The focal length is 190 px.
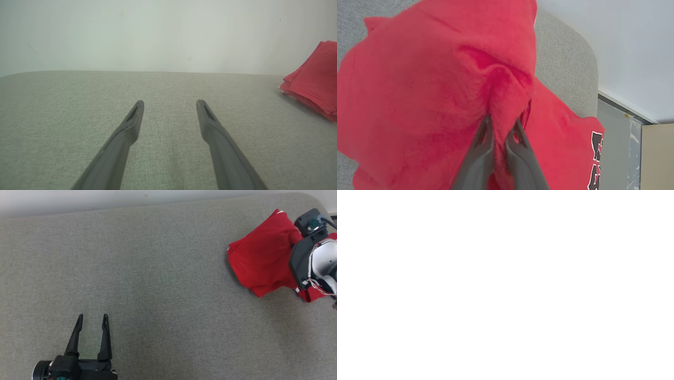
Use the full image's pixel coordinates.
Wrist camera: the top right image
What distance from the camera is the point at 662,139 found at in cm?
87.4

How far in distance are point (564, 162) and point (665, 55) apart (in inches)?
19.82

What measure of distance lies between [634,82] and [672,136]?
1.484 feet

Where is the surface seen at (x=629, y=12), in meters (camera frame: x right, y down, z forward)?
(0.288, -0.191, 0.448)

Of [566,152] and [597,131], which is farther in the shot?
[597,131]

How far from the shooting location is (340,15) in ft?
0.624

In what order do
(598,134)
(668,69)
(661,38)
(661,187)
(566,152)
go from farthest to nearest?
(661,187) → (668,69) → (661,38) → (598,134) → (566,152)

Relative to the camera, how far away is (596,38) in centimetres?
53.9

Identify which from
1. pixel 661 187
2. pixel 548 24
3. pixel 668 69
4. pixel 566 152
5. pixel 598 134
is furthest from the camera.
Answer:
pixel 661 187

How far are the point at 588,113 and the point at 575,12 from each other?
27.3cm

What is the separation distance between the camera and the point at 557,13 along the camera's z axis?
49.7 cm

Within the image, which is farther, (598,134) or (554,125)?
(598,134)

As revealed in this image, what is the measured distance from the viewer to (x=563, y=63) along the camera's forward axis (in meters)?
0.347

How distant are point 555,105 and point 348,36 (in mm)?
257

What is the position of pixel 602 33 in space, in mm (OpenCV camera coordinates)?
(261, -163, 521)

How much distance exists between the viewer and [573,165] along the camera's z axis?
261 mm

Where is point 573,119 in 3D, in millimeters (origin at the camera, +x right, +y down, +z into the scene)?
(106, 38, 291)

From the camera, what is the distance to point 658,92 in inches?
27.00

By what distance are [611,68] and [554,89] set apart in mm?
425

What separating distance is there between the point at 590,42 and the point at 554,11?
15.2 cm

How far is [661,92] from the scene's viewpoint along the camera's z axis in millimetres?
681

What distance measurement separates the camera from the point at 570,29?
39.3 cm
